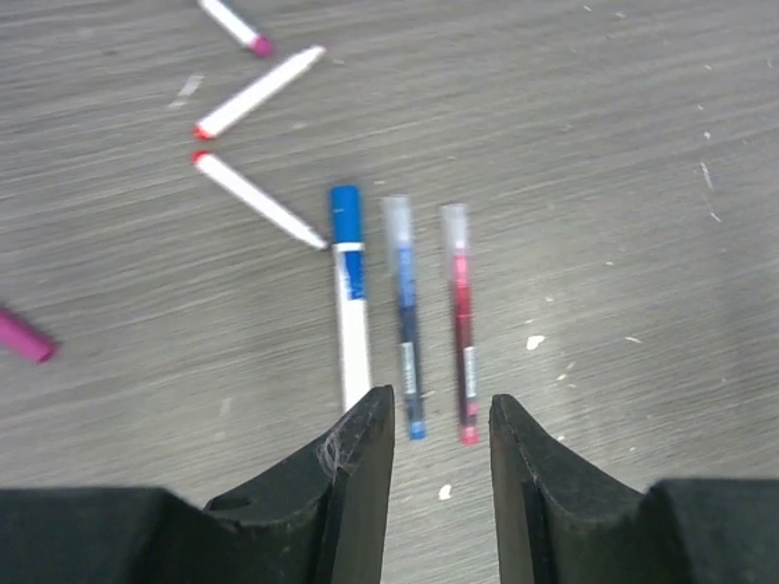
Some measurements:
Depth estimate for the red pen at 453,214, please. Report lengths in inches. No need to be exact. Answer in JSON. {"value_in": 12}
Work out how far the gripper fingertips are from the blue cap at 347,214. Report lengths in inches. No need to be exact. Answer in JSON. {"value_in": 7}
